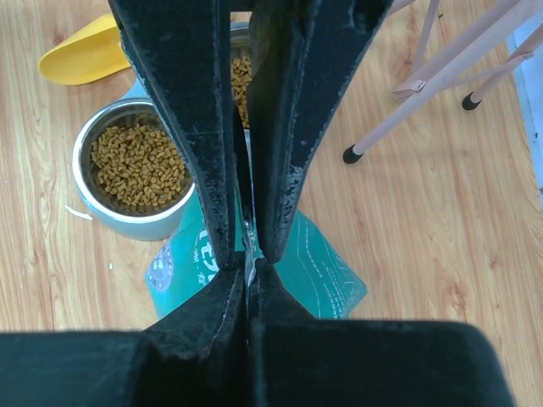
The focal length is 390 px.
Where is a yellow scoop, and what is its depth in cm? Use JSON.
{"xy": [87, 58], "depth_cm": 43.2}
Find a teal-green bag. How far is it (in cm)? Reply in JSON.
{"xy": [320, 279], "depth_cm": 20.3}
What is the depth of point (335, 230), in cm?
48.9
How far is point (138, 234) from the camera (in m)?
0.434
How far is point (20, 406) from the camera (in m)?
0.030
